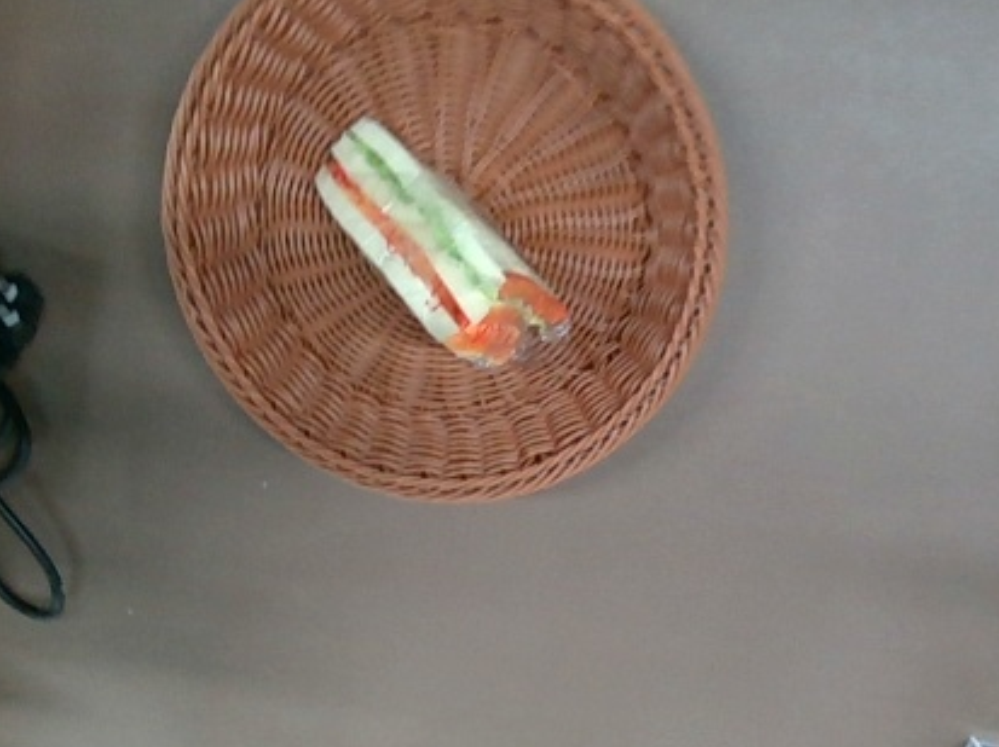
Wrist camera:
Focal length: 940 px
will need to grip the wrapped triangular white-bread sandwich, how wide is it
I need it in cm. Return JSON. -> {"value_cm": 5}
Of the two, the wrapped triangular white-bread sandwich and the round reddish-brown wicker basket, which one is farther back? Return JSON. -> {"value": "round reddish-brown wicker basket"}
